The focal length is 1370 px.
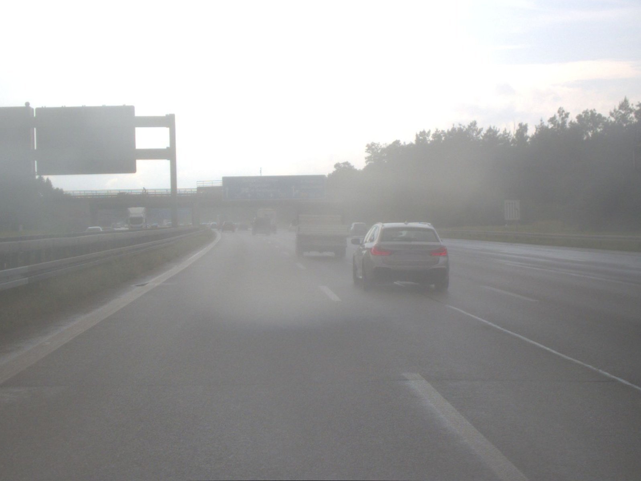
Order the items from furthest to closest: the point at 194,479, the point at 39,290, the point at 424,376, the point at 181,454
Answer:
1. the point at 39,290
2. the point at 424,376
3. the point at 181,454
4. the point at 194,479

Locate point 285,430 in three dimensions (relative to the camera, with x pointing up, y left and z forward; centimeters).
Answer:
(-134, 25, 977)

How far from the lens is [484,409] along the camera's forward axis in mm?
11030

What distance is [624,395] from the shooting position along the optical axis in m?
11.8

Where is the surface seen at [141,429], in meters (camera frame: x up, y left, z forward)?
(-1.37, 1.31, 10.01)

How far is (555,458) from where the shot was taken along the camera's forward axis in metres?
8.60

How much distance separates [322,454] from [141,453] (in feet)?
3.86

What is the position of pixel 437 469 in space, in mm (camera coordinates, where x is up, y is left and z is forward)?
(-1390, -719, 8432)

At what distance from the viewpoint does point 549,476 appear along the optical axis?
8144mm

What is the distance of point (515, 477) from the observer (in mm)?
8134

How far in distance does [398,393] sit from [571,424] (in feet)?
7.27

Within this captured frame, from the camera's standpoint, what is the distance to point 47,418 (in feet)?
34.2

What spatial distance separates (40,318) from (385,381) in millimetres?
8731

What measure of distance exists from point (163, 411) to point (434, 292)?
670 inches

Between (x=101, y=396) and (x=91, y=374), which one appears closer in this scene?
(x=101, y=396)

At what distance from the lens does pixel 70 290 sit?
25.0 meters

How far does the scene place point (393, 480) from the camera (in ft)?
26.6

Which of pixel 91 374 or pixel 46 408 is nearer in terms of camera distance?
pixel 46 408

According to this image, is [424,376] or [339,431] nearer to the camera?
[339,431]

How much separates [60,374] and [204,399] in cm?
238

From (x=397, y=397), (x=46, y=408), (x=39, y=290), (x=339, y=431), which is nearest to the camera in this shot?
(x=339, y=431)

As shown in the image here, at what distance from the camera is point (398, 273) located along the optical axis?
1090 inches

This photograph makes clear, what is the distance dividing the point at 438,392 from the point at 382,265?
15640mm
